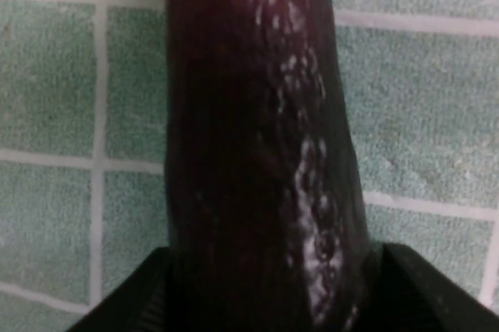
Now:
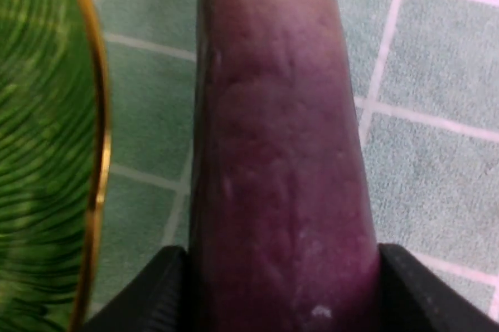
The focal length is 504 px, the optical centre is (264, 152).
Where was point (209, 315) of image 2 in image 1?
on the gripper
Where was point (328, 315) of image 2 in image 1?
moved
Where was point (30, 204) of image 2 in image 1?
out of view
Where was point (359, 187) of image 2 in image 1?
moved
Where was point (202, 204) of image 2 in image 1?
on the gripper
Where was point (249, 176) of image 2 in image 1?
moved
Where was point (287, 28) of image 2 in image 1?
moved
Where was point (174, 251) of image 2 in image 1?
on the gripper
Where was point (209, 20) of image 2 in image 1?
moved
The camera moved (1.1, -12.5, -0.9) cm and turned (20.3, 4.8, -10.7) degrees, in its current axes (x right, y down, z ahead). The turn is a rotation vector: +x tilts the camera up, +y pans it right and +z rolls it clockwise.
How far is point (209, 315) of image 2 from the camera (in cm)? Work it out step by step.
Match in image 1: it moves with the camera, so can't triangulate
Depth by eye ≈ 9.3 cm
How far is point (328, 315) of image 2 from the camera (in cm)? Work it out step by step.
Match in image 1: it moved, so can't triangulate
Depth by eye ≈ 9.0 cm
